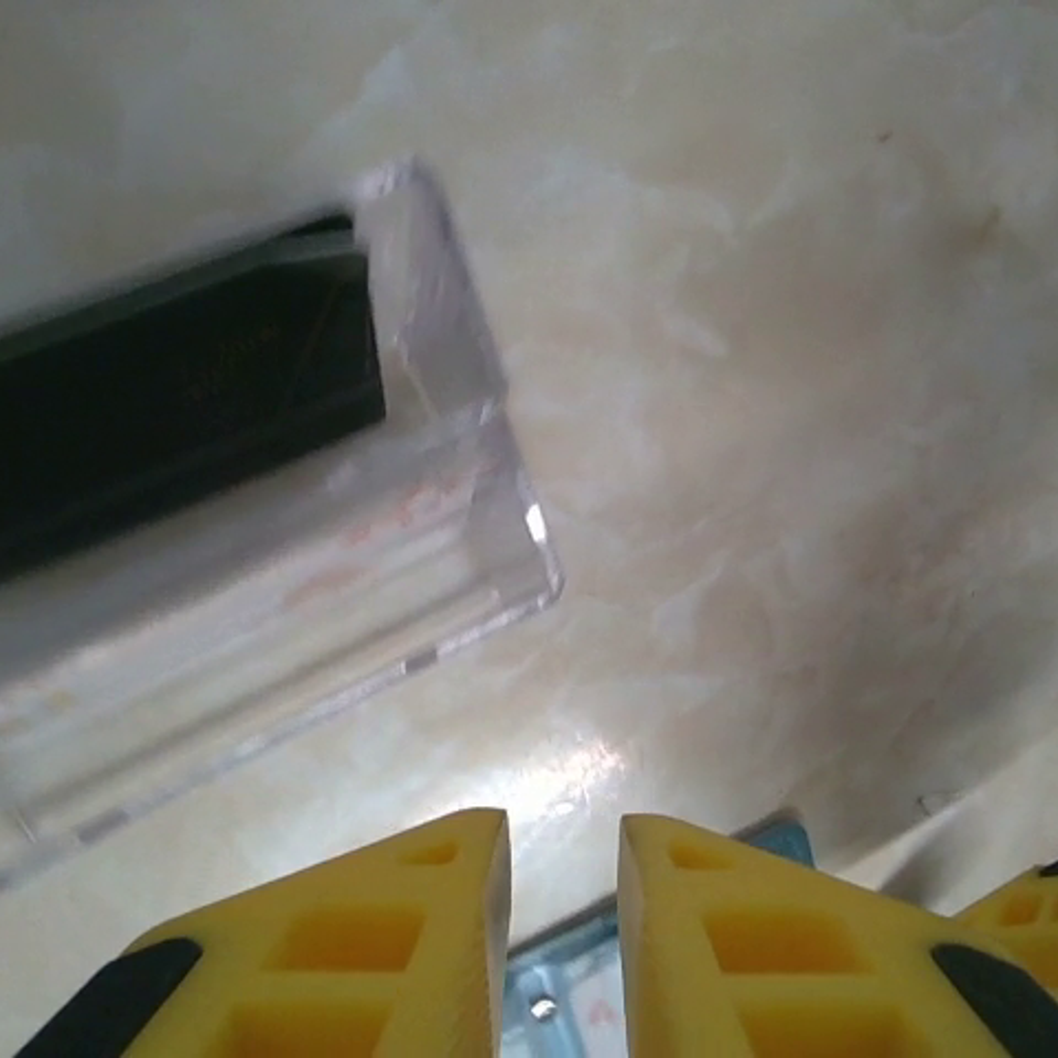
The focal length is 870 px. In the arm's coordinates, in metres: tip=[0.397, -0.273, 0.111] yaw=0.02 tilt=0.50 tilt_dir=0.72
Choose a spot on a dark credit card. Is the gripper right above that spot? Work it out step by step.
Dark credit card: pixel (111, 441)
Spot straight below the gripper: (389, 645)
Gap right in the picture ≈ -0.045 m
Gap up in the picture ≈ 0.043 m
Picture right, in the arm's axes = (cos(yaw), sin(yaw)) = (cos(0.02), sin(0.02)) = (1.000, 0.020)
Picture up, in the arm's axes = (-sin(yaw), cos(yaw)) = (-0.020, 1.000)
Move = gap right × picture right + gap up × picture up = -0.045 × (1.000, 0.020) + 0.043 × (-0.020, 1.000) = (-0.046, 0.042) m
Goal = tip + move = (0.397, -0.273) + (-0.046, 0.042) = (0.351, -0.231) m
Distance to move = √((-0.046)² + 0.042²) = 0.062 m
Lined up (within 0.02 m)? 0.062 ≥ 0.02, so no
